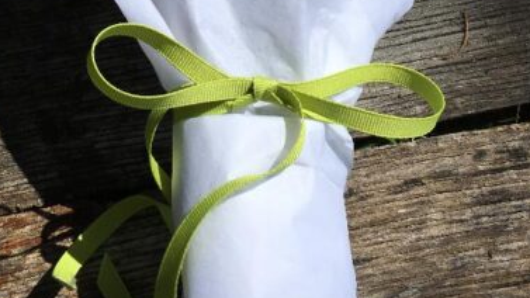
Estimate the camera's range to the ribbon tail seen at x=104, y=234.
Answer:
61.9 cm.
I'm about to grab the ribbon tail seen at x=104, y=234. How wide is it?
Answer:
0.8 cm.
